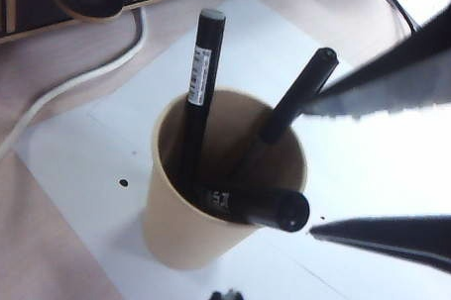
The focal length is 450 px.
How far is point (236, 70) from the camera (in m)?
0.371
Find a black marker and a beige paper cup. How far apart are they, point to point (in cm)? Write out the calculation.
Black marker: pixel (210, 20), depth ≈ 19.4 cm
Beige paper cup: pixel (186, 238), depth ≈ 20.8 cm
Gap across the image ≈ 9.8 cm
Depth gap = 20.8 − 19.4 = 1.4 cm
Total distance = √(gap across the image² + depth gap²) = √(9.8² + 1.4²) = 9.9 cm
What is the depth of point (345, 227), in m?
0.142
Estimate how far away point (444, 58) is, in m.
0.152
